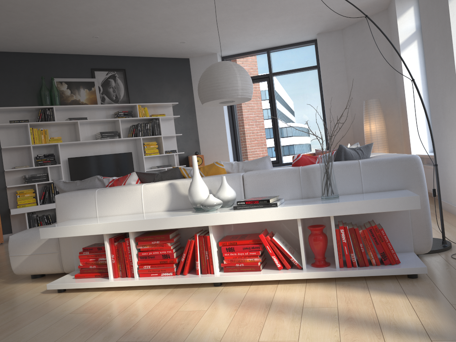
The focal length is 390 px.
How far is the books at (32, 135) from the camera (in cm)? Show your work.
Opposite edges: (31, 127), (33, 144)
True size ≈ 27.6 cm
Size in pixels = √((33 − 31)² + (144 − 127)²) = 17 px
Distance = focal length × true size ÷ size in pixels = 390 × 27.6 ÷ 17 = 633.2 cm
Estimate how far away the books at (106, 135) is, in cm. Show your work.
Opposite edges: (95, 136), (120, 134)
True size ≈ 42.7 cm
Size in pixels = √((120 − 95)² + (136 − 134)²) = 25 px
Distance = focal length × true size ÷ size in pixels = 390 × 42.7 ÷ 25 = 666.1 cm
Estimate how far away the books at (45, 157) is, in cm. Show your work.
Opposite edges: (35, 157), (54, 156)
True size ≈ 31.4 cm
Size in pixels = √((54 − 35)² + (157 − 156)²) = 19 px
Distance = focal length × true size ÷ size in pixels = 390 × 31.4 ÷ 19 = 644.5 cm
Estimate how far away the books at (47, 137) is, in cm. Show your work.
Opposite edges: (47, 129), (48, 143)
True size ≈ 23.2 cm
Size in pixels = √((48 − 47)² + (143 − 129)²) = 14 px
Distance = focal length × true size ÷ size in pixels = 390 × 23.2 ÷ 14 = 646.3 cm
